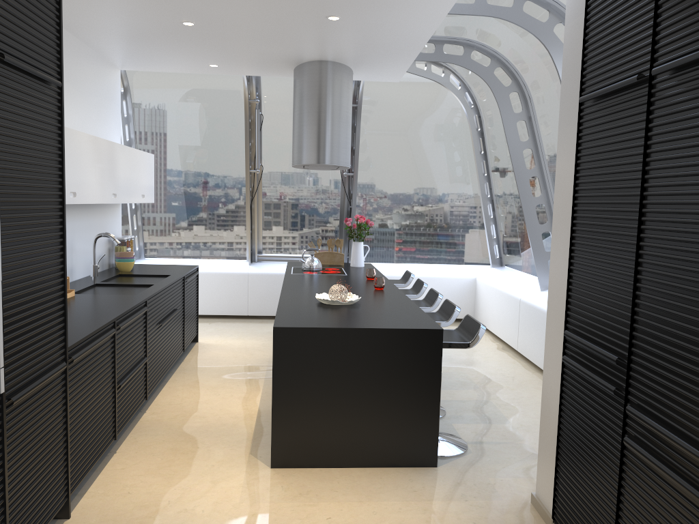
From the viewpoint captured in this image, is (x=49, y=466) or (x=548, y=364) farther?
(x=548, y=364)

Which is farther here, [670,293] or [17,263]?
[17,263]

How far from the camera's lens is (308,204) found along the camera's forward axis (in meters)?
8.22

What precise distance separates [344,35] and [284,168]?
3388 millimetres

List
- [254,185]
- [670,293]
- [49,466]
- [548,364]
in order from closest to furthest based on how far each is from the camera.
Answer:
[670,293], [49,466], [548,364], [254,185]

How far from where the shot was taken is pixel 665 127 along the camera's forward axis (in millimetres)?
2121

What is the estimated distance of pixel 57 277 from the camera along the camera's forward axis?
2.80m

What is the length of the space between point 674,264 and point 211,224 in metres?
6.89

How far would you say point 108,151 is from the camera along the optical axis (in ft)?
16.2

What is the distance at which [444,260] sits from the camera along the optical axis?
28.4 ft

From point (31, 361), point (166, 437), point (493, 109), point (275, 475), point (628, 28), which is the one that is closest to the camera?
point (628, 28)

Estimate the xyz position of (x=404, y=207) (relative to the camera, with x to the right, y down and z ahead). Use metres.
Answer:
(0.76, -0.76, 8.32)

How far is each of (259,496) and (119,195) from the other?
3104 mm

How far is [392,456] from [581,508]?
1236mm

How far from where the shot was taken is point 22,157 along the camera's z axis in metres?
2.41

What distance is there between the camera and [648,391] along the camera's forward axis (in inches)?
85.5

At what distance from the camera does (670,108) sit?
2091 mm

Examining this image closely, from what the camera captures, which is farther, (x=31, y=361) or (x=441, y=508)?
(x=441, y=508)

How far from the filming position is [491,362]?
619cm

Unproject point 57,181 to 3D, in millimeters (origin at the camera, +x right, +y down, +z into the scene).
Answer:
(-1330, -369, 2760)

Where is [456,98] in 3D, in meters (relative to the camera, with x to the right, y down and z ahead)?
(1.37, -2.09, 7.74)

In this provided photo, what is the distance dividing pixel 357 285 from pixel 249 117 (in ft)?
10.6

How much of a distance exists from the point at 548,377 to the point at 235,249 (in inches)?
234
